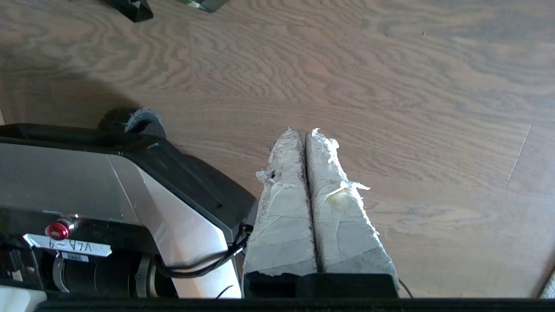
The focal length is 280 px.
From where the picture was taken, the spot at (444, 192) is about 22 inches away.
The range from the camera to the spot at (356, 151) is 21 inches.
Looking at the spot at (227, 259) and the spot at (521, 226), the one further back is the spot at (521, 226).
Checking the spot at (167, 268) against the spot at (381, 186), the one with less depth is the spot at (167, 268).
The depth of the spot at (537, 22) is 17 inches.
